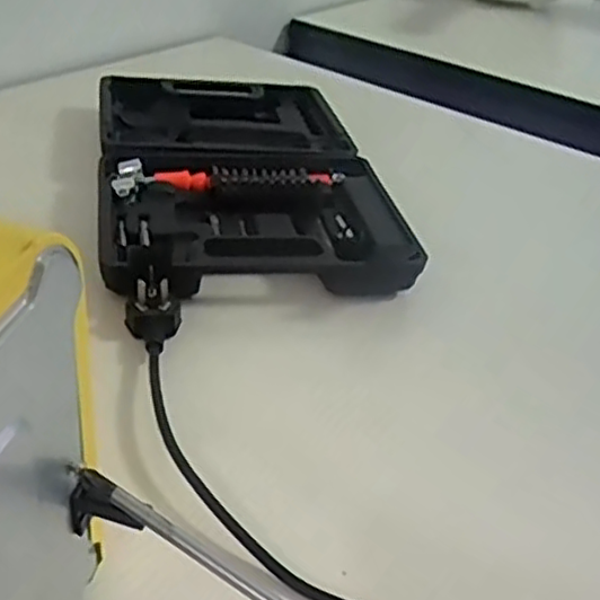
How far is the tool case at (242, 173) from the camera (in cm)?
58.2
